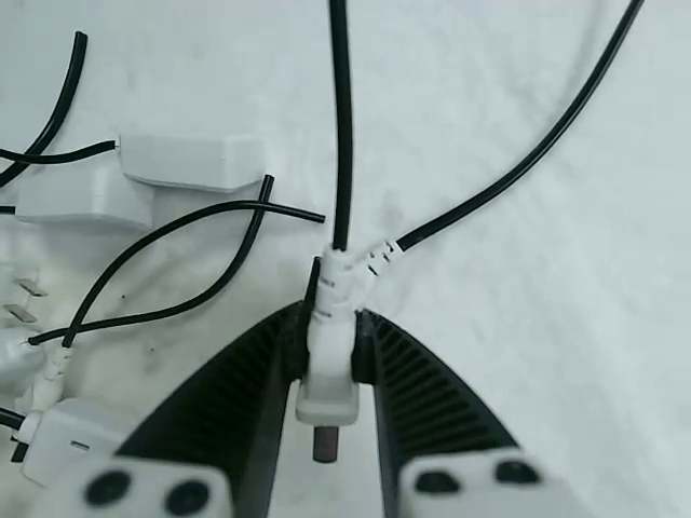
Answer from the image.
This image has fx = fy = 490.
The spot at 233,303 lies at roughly 0.201 m from the camera.
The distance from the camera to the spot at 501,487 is 0.074 m.
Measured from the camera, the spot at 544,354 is 0.171 m away.
